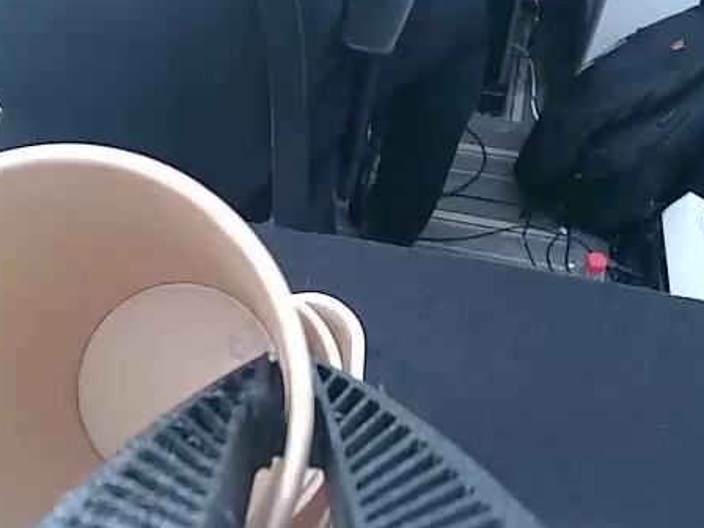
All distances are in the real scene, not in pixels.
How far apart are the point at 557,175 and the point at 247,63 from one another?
744 mm

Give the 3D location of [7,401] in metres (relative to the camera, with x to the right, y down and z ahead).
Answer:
(-0.083, 0.033, 0.172)

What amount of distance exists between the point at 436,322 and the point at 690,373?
0.124 metres

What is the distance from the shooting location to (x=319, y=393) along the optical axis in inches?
4.80

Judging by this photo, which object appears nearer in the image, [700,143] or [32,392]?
[32,392]

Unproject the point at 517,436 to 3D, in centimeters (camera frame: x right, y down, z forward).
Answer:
(7.6, 7.9, 33.3)

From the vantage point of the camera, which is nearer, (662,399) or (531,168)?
(662,399)

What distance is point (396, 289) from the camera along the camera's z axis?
383mm

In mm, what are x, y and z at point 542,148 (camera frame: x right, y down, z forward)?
(327, -198, 1231)

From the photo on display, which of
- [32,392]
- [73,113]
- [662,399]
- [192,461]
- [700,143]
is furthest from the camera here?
[700,143]

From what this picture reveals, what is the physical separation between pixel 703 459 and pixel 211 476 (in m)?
0.296

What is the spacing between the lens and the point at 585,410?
0.341 meters

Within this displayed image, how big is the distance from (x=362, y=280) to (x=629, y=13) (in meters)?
1.047

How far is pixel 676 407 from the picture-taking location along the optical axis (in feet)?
1.123

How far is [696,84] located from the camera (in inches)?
41.18

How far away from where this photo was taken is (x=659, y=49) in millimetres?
1090

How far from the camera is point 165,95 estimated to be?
63.9 cm

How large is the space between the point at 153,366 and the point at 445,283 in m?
0.223

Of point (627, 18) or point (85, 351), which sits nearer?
point (85, 351)

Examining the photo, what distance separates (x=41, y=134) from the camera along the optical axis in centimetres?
68.6

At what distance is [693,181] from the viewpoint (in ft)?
3.701

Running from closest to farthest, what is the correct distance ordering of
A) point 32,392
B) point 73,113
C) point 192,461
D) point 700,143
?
point 192,461 → point 32,392 → point 73,113 → point 700,143
